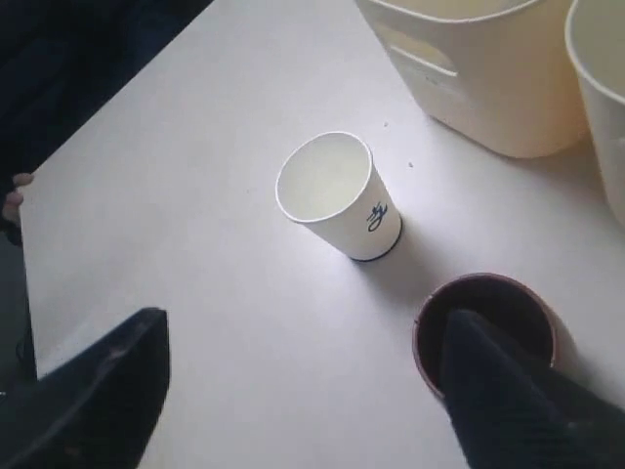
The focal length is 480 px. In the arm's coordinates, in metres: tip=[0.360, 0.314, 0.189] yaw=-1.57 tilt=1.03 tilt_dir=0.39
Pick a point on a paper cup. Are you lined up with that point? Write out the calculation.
Paper cup: pixel (330, 191)
Spot straight below the gripper: (502, 440)
Error right in the image: about -0.087 m
Error up in the image: about 0.179 m
Image right, in the arm's axes = (cos(yaw), sin(yaw)) = (cos(-1.57), sin(-1.57)) = (0.001, -1.000)
Image up, in the arm's axes = (-sin(yaw), cos(yaw)) = (1.000, 0.001)
Move = error right * image right + error up * image up = -0.087 * (0.001, -1.000) + 0.179 * (1.000, 0.001) = (0.179, 0.087) m
Target = tip + move = (0.360, 0.314) + (0.179, 0.087) = (0.539, 0.401) m
Length of the move = sqrt(0.179^2 + 0.087^2) = 0.199 m
Lined up (within 0.02 m)? 0.199 >= 0.02, so no
